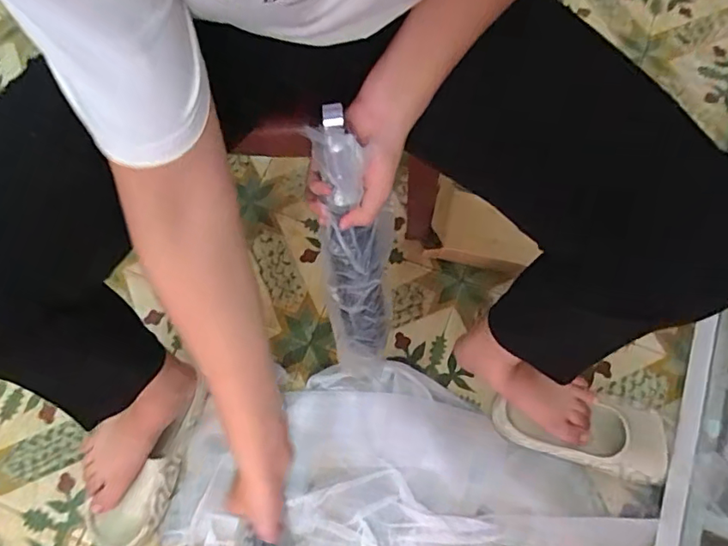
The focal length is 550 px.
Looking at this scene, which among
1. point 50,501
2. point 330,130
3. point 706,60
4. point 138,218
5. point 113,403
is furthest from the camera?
point 706,60

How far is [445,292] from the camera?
3.057ft

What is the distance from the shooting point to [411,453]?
0.830 m

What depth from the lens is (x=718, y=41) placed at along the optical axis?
115.0 cm

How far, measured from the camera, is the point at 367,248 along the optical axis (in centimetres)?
54.6

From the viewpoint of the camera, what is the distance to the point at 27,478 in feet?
2.578

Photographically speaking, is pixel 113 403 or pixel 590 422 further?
pixel 590 422

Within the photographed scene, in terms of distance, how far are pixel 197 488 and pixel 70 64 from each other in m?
0.664

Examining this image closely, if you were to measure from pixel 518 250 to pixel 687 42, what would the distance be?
695mm

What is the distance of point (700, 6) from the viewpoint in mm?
1174

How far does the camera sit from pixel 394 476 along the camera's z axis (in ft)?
2.690

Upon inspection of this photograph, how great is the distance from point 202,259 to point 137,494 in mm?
504

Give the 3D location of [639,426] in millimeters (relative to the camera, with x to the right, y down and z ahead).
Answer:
(390, 218, 812)

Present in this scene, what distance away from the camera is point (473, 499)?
799mm

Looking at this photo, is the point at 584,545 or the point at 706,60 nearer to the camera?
the point at 584,545

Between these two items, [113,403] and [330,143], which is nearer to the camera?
[330,143]

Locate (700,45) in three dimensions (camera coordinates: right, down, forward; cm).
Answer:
(67.2, -45.8, 115.2)

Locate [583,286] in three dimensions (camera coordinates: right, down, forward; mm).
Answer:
(218, 13, 564)

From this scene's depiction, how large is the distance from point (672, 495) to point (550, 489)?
0.525 ft

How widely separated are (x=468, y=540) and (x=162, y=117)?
27.95 inches

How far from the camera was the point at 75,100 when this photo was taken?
1.075 ft

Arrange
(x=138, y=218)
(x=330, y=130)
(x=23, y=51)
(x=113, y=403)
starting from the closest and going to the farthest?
(x=138, y=218) < (x=330, y=130) < (x=113, y=403) < (x=23, y=51)

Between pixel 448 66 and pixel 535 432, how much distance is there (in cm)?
55.3
